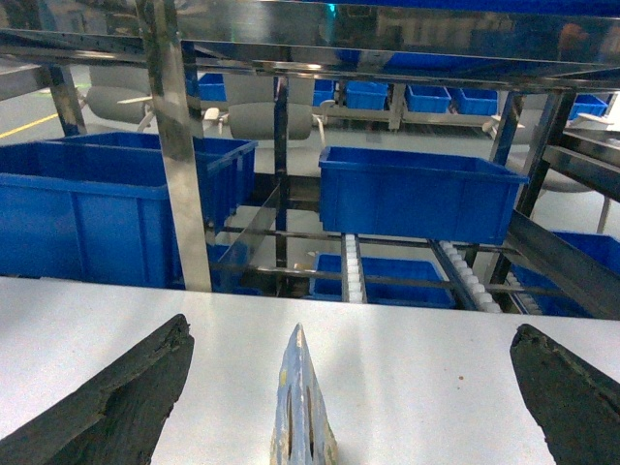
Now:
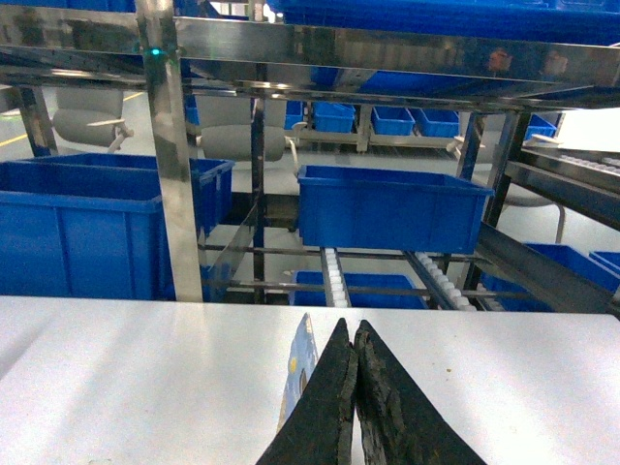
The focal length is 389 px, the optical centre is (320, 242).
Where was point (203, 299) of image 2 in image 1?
[212, 289]
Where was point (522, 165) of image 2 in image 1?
[563, 149]
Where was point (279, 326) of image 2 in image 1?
[287, 321]
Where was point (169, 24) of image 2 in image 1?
[170, 6]
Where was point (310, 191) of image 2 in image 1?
[331, 175]
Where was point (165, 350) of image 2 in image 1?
hidden
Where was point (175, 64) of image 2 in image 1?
[177, 46]
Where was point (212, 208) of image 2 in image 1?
[232, 190]
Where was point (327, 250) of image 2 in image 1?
[348, 236]
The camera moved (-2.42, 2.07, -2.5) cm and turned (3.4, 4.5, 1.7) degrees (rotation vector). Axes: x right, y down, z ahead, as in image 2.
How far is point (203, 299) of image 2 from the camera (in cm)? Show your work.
Same point in image 1: (212, 289)
Lens distortion: small
Corrected for the turn = (212, 289) rotated by (-3.4, -4.5, -1.7) degrees = (179, 318)
Shift in x = 179 − 203 = -24 px
Pixels from centre = 179 − 320 = -141 px
Depth = (focal length × move right − pixels from centre × move ahead) / shift = (389 × (-2.42) − (-141) × (-2.5)) / (-24) = (-941.38 − 352.5) / (-24) = -1293.88 / (-24) = 53.9 cm
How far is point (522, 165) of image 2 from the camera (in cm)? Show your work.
Same point in image 1: (563, 149)
Lens distortion: small
Corrected for the turn = (563, 149) rotated by (-3.4, -4.5, -1.7) degrees = (517, 170)
Shift in x = 517 − 522 = -5 px, too small to triangulate
Estimated depth ≈ 105.9 cm
